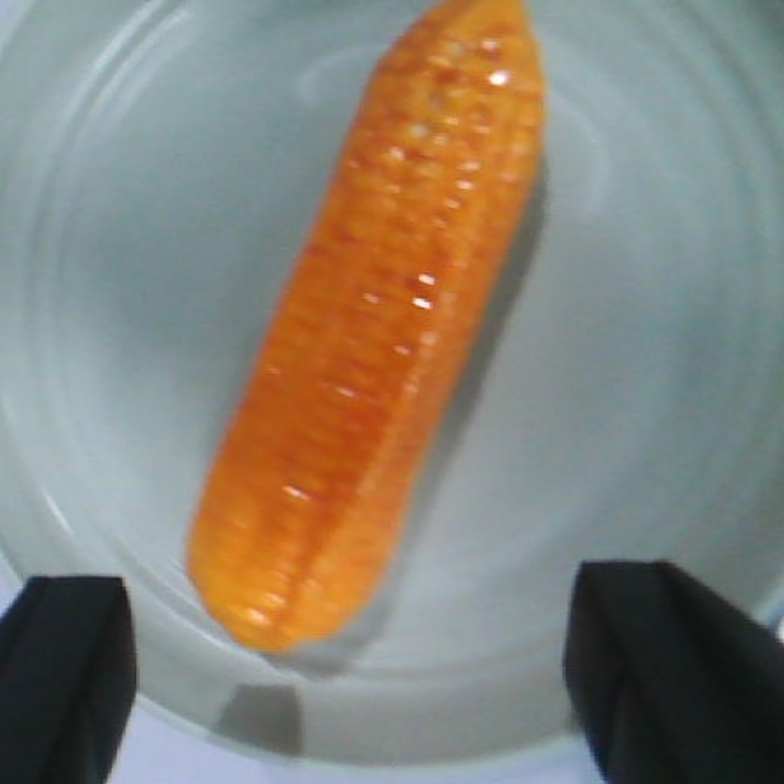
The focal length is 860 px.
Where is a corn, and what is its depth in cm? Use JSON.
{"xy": [379, 334], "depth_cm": 15.6}
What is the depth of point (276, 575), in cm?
16.4
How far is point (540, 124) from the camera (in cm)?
15.8
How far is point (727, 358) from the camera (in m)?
0.174
